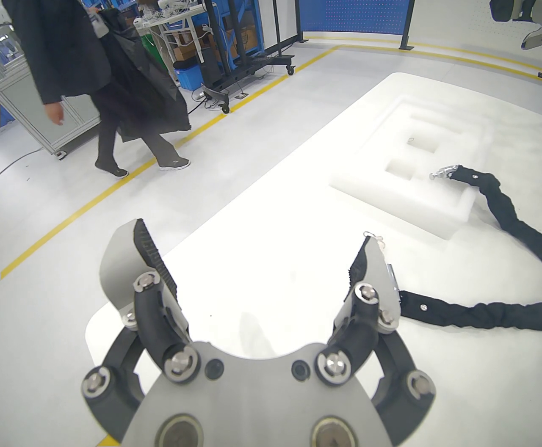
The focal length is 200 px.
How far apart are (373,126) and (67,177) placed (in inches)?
97.69

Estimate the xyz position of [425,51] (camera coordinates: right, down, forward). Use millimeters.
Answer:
(1931, -2031, 2123)

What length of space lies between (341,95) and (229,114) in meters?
1.048

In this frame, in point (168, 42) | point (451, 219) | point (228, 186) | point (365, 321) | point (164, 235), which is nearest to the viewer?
point (365, 321)

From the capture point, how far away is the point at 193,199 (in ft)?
4.305

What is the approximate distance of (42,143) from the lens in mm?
1889

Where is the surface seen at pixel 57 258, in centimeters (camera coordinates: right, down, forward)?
(-129.6, 20.0, 123.2)

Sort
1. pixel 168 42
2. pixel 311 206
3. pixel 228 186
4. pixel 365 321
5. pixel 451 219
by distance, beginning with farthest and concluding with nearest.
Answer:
pixel 168 42, pixel 228 186, pixel 311 206, pixel 451 219, pixel 365 321

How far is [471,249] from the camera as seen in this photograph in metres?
0.270

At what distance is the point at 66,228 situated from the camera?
4.541 feet

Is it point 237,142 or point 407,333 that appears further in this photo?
point 237,142

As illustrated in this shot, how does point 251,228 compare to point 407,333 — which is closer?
point 407,333

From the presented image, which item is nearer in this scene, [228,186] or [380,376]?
[380,376]

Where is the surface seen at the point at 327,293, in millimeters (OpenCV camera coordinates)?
(91, 88, 268)

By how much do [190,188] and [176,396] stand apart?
1.432 meters

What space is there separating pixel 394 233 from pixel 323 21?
3800 millimetres

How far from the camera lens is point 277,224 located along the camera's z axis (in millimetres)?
341

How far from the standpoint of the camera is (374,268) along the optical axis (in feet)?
0.309

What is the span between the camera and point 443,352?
213mm

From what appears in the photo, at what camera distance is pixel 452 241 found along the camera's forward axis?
281mm

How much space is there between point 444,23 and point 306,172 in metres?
3.159

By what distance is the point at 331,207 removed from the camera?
0.344m

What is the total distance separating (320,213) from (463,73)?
271.5cm
